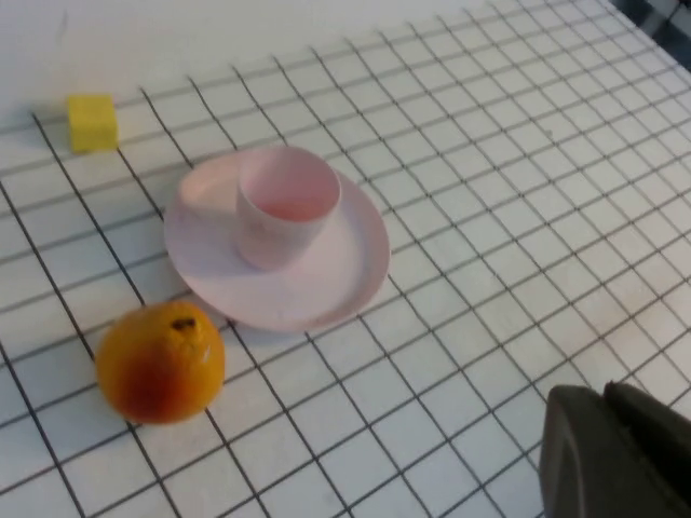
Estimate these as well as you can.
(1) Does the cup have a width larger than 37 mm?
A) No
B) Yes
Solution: B
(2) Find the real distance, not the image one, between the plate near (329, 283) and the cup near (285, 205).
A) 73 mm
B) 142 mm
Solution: A
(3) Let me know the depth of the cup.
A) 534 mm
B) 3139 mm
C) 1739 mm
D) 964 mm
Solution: A
